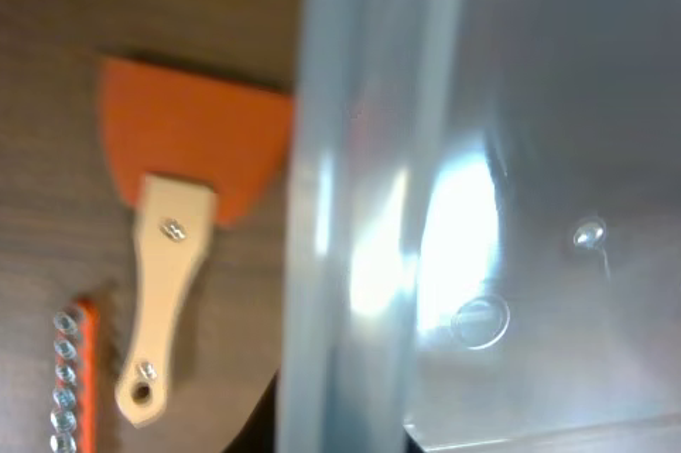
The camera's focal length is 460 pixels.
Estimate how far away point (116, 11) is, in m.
0.238
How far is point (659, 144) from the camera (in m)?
0.263
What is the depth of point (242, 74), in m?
0.244
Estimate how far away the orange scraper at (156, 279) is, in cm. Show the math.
Physical size ≈ 18.0 cm
Edge pixels: (126, 416), (201, 77)
Size in the image = √((201 − 126)² + (416 − 77)²) = 347 px
Distance from the camera = focal length × physical size ÷ size in the image = 460 × 18.0 ÷ 347 = 23.9 cm
